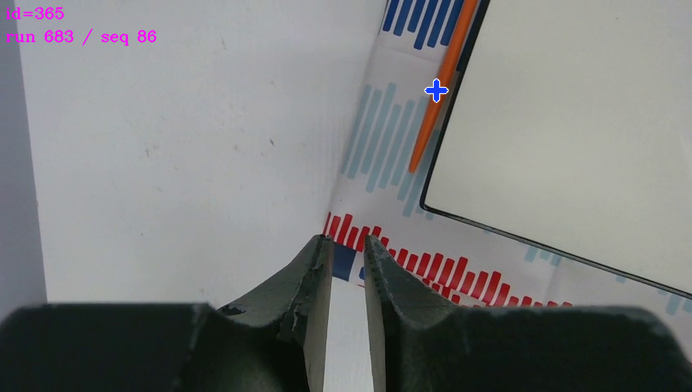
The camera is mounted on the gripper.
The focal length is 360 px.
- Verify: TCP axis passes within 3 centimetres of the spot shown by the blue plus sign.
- no
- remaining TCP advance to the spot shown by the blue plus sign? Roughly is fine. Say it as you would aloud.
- thirteen centimetres
